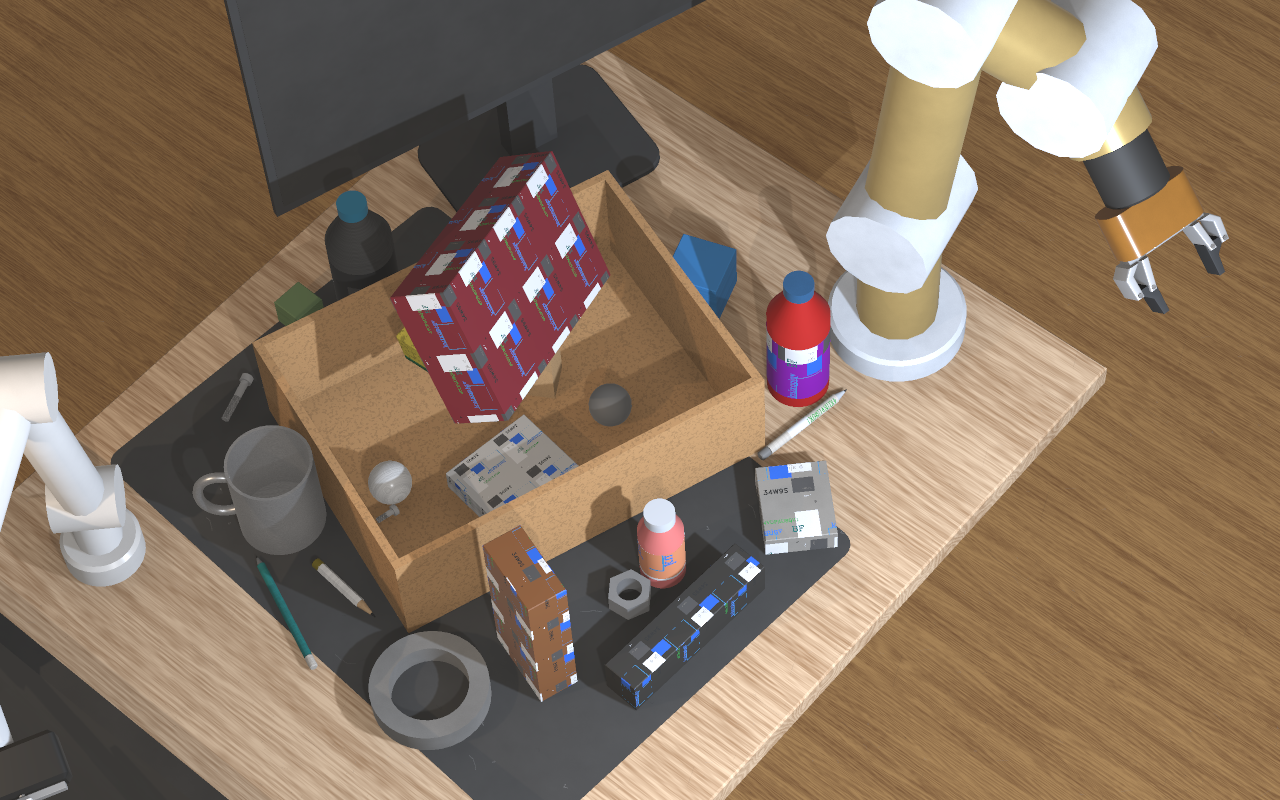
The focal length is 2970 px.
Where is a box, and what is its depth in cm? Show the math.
Location: (508, 467)
Opposite edges: (466, 503), (551, 440)
Size in pixels = sqrt((551 - 466)^2 + (503 - 440)^2) = 106 px
Physical size: about 10.7 cm
Distance = focal length * physical size / size in pixels = 2970 * 10.7 / 106 = 299.8 cm
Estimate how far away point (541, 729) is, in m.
2.777
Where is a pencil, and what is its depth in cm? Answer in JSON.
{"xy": [341, 585], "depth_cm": 286.0}
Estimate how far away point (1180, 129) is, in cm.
426.4
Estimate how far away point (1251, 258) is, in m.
4.134
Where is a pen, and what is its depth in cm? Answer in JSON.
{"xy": [800, 425], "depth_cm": 294.2}
